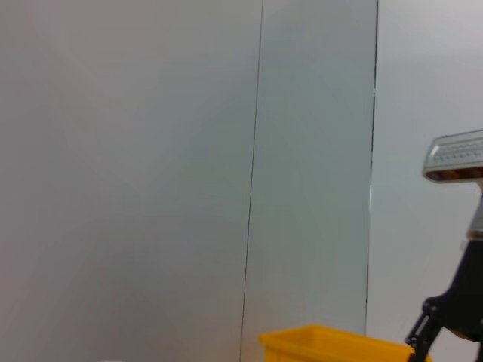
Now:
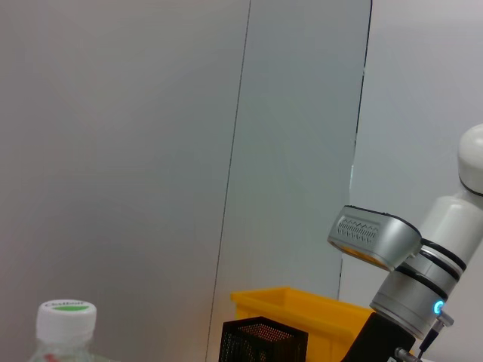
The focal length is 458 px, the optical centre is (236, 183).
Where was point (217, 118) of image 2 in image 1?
[235, 165]
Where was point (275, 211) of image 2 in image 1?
[296, 250]
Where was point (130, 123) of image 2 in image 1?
[154, 178]
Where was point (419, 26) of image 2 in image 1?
[424, 59]
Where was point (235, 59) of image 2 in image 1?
[249, 108]
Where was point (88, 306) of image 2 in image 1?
out of view
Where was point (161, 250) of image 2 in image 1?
[188, 298]
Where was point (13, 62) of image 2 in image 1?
[47, 135]
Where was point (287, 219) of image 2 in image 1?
[309, 257]
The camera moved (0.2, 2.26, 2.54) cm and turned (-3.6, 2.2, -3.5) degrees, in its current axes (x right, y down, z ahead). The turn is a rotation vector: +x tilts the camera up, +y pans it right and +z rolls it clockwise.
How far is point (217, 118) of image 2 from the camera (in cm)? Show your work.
Same point in image 1: (235, 165)
Lens distortion: small
With the camera's turn undone = (235, 165) rotated by (3.6, -2.2, 3.5) degrees = (219, 135)
Disparity in y = 135 - 118 = 17 px
Pixels from centre = 135 - 183 = -48 px
Depth = (focal length * move down - pixels from centre * move ahead) / disparity = (458 * 2.26 - (-48) * 2.54) / 17 = (1035.08 - (-121.92)) / 17 = 1157 / 17 = 68.1 cm
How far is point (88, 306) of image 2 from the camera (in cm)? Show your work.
Same point in image 1: out of view, so can't triangulate
Depth by eye ≈ 27.1 cm
